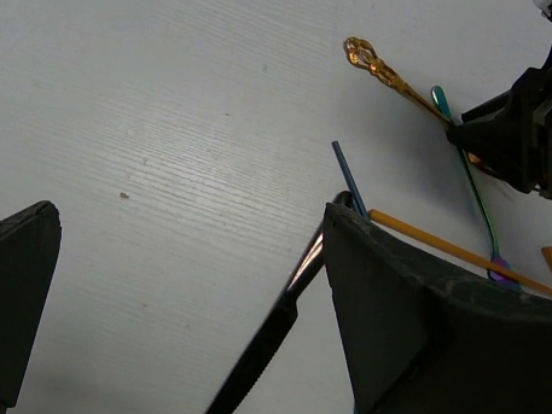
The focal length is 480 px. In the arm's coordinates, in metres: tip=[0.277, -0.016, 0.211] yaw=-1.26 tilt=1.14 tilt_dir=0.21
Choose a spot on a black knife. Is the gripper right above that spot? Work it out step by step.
Black knife: pixel (276, 331)
Spot straight below the gripper: (142, 249)
Error right in the picture ≈ 0.099 m
Error up in the picture ≈ -0.059 m
Picture right, in the arm's axes = (cos(yaw), sin(yaw)) = (cos(-1.26), sin(-1.26)) = (0.306, -0.952)
Picture up, in the arm's axes = (-sin(yaw), cos(yaw)) = (0.952, 0.306)
Move = error right × picture right + error up × picture up = 0.099 × (0.306, -0.952) + (-0.059) × (0.952, 0.306) = (-0.026, -0.112) m
New position = tip + move = (0.277, -0.016) + (-0.026, -0.112) = (0.251, -0.128) m
Distance to move = √((-0.026)² + (-0.112)²) = 0.115 m
Lined up (within 0.02 m)? 0.115 ≥ 0.02, so no
